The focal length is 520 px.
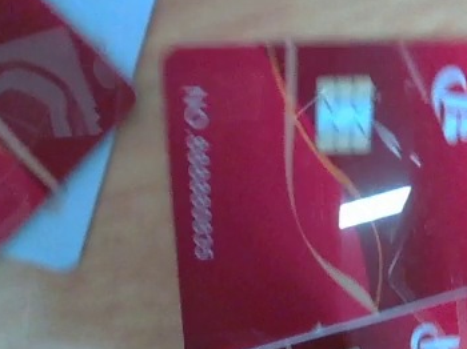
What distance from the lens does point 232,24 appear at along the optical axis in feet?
0.244

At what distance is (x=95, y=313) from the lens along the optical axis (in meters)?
0.086

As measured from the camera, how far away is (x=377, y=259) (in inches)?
3.42

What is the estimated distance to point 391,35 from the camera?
0.076 metres

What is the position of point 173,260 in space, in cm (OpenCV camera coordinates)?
(-1.0, 1.4, 8.5)

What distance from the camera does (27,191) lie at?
0.078 meters

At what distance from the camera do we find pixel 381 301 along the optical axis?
0.294 feet

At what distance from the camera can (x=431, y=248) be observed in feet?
0.286

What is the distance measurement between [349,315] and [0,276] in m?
0.058

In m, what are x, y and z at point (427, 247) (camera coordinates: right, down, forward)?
(0.033, 0.012, 0.087)

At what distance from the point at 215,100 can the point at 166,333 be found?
1.61 inches

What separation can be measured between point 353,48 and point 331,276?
0.122ft

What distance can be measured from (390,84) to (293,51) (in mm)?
16

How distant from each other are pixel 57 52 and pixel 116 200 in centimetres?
2.2

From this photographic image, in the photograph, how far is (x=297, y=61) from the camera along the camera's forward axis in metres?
0.076

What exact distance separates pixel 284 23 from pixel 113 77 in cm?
2.5

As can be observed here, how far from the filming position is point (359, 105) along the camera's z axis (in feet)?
0.259

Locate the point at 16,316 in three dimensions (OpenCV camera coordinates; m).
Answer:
(-0.035, 0.023, 0.085)
